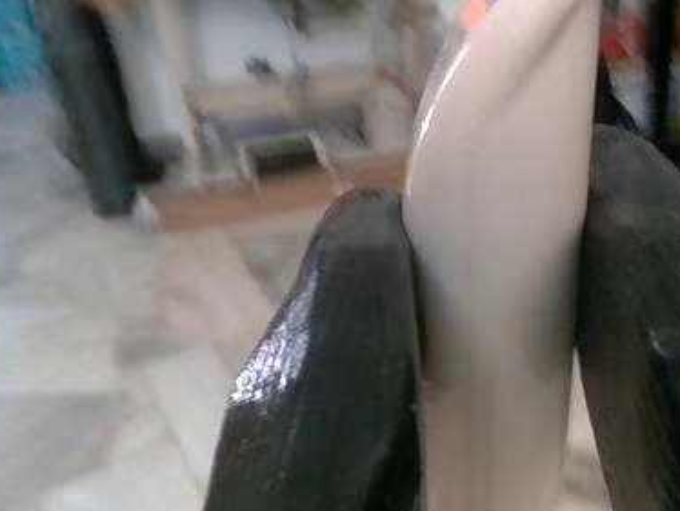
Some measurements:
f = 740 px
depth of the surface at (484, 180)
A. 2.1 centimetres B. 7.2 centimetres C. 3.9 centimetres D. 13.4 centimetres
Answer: B
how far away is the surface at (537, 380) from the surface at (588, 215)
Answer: 2.3 centimetres
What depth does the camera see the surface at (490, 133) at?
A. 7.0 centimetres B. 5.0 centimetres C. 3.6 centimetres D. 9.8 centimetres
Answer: A
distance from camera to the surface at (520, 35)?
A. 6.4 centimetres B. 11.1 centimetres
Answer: A
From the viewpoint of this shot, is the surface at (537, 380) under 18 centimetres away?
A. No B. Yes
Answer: B
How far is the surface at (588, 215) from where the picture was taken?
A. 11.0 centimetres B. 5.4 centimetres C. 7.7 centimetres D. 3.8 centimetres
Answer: C
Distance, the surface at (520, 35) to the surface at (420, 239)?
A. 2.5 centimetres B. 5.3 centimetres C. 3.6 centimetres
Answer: A
